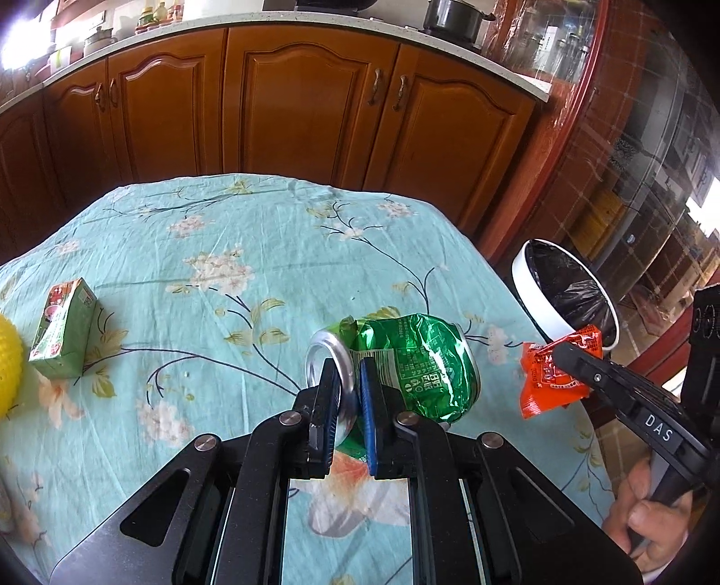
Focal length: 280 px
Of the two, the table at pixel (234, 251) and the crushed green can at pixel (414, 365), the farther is the table.
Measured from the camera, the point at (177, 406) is 153 mm away.
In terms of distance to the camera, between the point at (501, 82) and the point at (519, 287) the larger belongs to the point at (501, 82).
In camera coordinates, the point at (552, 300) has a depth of 368 mm.
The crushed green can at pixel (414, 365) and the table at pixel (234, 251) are 205 mm apart.
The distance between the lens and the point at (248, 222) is 288 mm.
